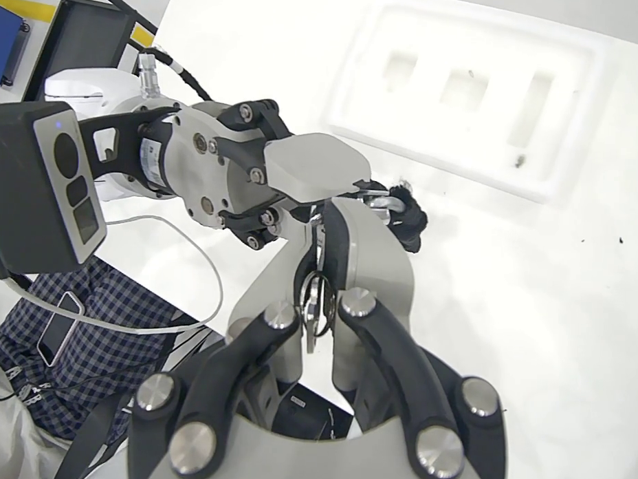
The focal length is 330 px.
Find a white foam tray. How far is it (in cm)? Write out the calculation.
Pixel: (487, 96)
Opposite edges: (351, 45), (583, 124)
Size in pixels = √((583 - 351)² + (124 - 45)²) = 245 px
True size ≈ 32.5 cm
Depth = focal length × true size / size in pixels = 330 × 32.5 / 245 = 43.8 cm
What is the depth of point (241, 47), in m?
0.554
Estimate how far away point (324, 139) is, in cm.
17.1
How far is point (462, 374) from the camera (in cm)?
42.7
